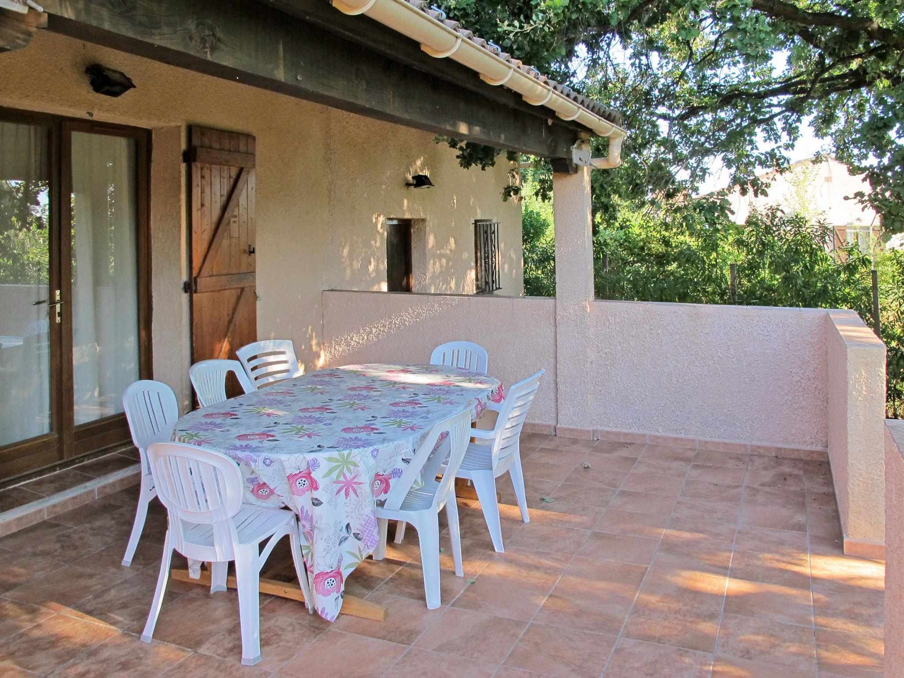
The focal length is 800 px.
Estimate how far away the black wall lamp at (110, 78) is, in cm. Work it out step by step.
Opposite edges: (85, 69), (135, 87)
Actual size ≈ 32.0 cm
Size in pixels = √((135 − 85)² + (87 − 69)²) = 53 px
Depth = focal length × actual size / size in pixels = 800 × 32.0 / 53 = 483.0 cm
